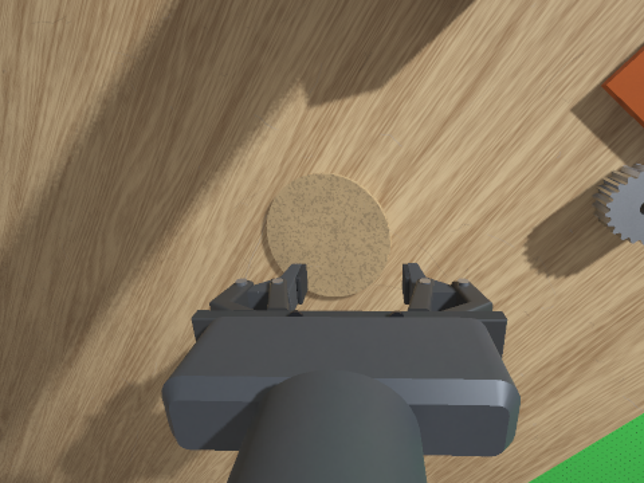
<question>What is the Euclidean distance between the spot at pixel (550, 163) and the gear seen at (636, 189)? [cm] Number only.</question>
<answer>4.2</answer>
<question>What distance is there between the spot at pixel (463, 140) and the coaster seen at (330, 232)? [cm] Number only.</question>
<answer>10.0</answer>
<question>distance camera the coaster seen at (330, 232)
[cm] Number only.</question>
<answer>24.4</answer>
<question>Which is nearer in depth, the gear seen at (636, 189) or the spot at pixel (141, 275)?</question>
<answer>gear seen at (636, 189)</answer>
<question>The spot at pixel (199, 61) is it farther from camera than the spot at pixel (550, 163)? (yes/no)</question>
<answer>yes</answer>
<question>How far off is the spot at pixel (149, 460) from the spot at pixel (338, 8)? [cm] Number only.</question>
<answer>46.1</answer>
